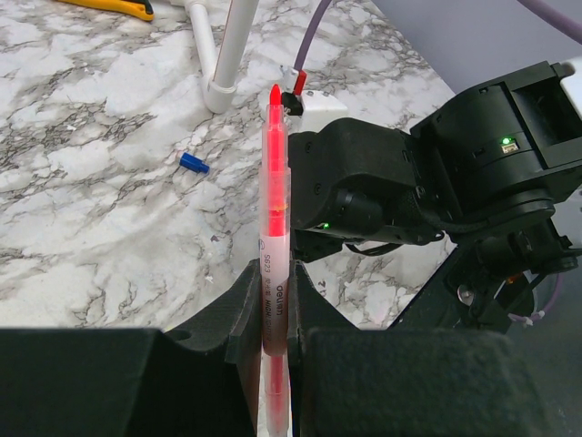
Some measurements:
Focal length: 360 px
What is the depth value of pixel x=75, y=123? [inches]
15.3
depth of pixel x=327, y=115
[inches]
12.4
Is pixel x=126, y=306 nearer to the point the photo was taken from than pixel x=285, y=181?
no
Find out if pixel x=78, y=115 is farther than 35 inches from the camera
no
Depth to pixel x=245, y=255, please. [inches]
15.8
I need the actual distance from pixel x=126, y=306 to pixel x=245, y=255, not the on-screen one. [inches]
5.1
